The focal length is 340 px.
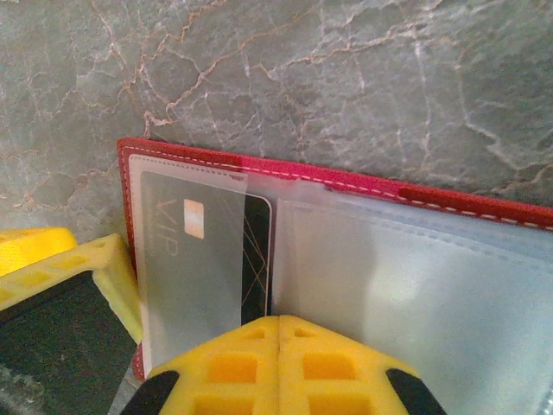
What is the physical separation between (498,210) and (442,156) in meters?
0.014

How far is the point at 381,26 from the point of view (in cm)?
6.7

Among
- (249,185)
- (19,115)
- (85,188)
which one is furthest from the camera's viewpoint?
(19,115)

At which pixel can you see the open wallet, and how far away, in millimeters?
[346, 185], 77 millimeters

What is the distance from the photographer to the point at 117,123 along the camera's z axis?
0.125 m

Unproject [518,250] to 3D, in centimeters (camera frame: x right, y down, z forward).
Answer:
(4.3, 0.8, 6.0)

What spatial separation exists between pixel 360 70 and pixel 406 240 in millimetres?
37

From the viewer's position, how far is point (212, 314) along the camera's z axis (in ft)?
0.369

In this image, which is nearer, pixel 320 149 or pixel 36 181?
pixel 320 149

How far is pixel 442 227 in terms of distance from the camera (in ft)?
0.219

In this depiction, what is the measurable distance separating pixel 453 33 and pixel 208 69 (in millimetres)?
62

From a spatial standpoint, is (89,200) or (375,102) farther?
(89,200)

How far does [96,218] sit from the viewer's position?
150mm

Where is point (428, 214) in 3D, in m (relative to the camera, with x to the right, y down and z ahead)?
(0.030, 0.002, 0.068)

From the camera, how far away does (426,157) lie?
68mm

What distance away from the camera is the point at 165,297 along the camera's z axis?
12.6 centimetres

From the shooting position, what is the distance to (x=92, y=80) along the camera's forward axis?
0.129 m

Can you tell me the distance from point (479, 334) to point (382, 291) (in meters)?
0.020
